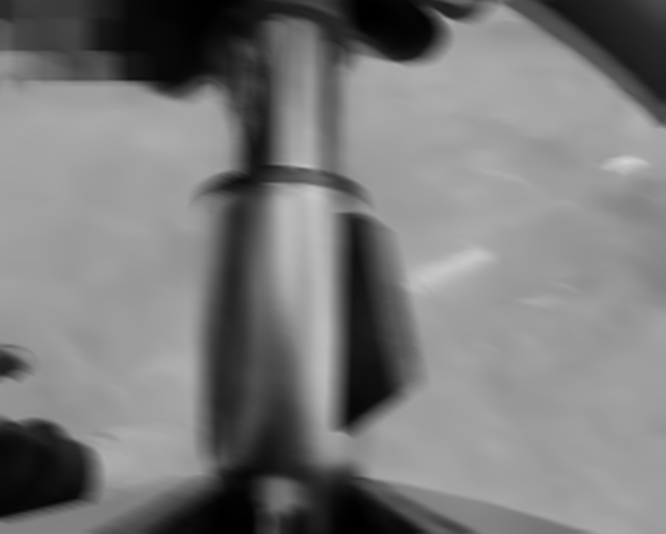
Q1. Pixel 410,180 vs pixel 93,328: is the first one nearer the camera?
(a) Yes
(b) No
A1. (b) No

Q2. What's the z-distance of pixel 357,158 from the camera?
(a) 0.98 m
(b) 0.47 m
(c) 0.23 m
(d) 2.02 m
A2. (a) 0.98 m

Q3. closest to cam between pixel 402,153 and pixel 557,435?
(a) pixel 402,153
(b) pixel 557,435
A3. (b) pixel 557,435

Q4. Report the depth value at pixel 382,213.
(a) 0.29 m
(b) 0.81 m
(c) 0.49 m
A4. (b) 0.81 m

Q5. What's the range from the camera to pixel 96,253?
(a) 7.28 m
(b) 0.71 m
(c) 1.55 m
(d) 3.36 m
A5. (b) 0.71 m

